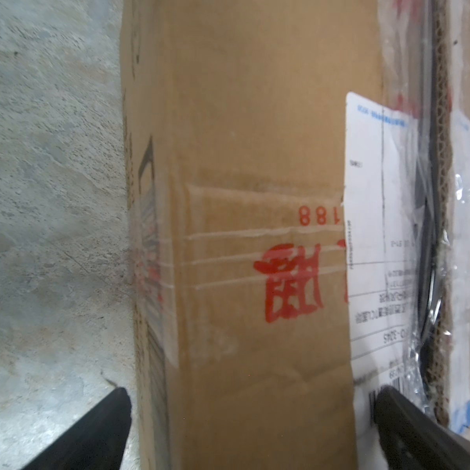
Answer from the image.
Which way and how far, horizontally and vertically, to line the fingers up with the white label at (376, 227) in millimeters? You'd go 44 mm right and 54 mm up.
At what distance from the camera does the white label at (376, 227) appear in millimeters? 90 mm or so.
